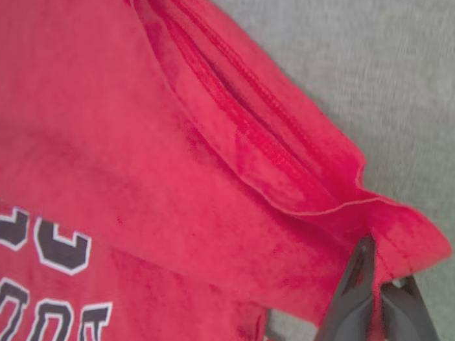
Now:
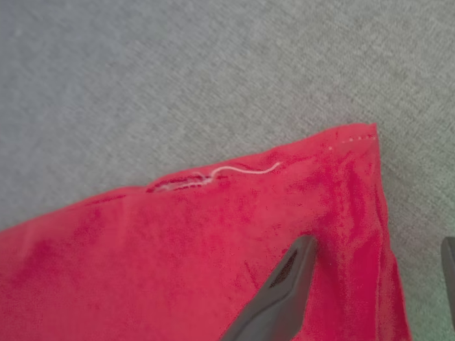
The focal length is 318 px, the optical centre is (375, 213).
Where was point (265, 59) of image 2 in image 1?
out of view
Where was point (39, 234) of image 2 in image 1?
out of view
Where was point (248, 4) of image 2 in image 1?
out of view
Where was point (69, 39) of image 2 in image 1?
out of view
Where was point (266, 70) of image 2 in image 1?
out of view
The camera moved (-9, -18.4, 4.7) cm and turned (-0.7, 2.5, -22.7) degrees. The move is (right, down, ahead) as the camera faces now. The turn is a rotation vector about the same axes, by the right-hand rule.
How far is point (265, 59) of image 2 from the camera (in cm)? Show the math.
In image 1: out of view, so can't triangulate
Depth by eye ≈ 12.1 cm
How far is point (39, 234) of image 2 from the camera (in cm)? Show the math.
In image 1: out of view, so can't triangulate
Depth by eye ≈ 12.0 cm
